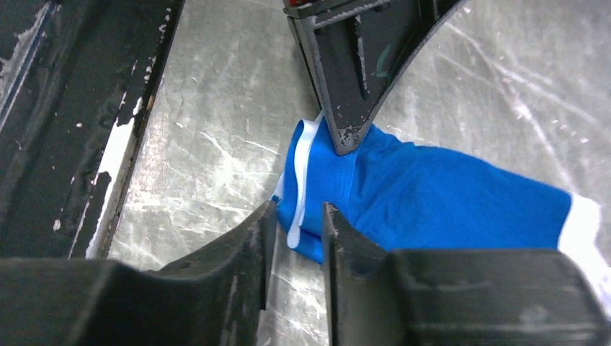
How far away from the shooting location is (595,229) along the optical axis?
0.204 meters

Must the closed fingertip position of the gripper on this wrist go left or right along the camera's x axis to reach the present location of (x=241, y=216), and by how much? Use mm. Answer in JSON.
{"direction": "left", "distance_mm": 34}

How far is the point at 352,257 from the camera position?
0.082m

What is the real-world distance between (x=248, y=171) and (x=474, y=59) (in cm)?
20.0

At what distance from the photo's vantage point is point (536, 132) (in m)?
0.245

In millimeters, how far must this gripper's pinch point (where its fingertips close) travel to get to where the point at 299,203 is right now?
22

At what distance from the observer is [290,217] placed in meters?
0.172

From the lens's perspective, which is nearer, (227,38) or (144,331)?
(144,331)

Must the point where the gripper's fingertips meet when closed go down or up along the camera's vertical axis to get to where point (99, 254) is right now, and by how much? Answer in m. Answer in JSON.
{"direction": "down", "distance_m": 0.024}

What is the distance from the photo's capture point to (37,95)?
169mm

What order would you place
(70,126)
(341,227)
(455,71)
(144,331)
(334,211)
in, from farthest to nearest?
1. (455,71)
2. (70,126)
3. (334,211)
4. (341,227)
5. (144,331)

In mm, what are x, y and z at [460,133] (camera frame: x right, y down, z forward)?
(110, -28, 228)

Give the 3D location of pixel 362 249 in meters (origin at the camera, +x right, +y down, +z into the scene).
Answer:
(0.014, 0.022, 0.089)

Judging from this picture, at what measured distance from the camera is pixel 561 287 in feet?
0.106

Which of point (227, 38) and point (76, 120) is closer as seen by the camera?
point (76, 120)

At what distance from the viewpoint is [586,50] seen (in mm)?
280

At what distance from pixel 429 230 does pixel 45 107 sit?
22.7 cm

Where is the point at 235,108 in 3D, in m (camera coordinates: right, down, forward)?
(-0.047, -0.039, 0.194)

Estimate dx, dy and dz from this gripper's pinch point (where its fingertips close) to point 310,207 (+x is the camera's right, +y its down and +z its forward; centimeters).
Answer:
(0.6, 0.1, 2.2)

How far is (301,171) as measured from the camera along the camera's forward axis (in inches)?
6.95

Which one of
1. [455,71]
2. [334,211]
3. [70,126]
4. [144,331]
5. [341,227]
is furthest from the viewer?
[455,71]

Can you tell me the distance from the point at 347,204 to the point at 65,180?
152mm

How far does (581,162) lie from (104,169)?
0.340m

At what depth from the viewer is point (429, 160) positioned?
19.6 centimetres

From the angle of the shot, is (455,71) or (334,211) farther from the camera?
(455,71)

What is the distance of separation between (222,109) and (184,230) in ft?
0.245
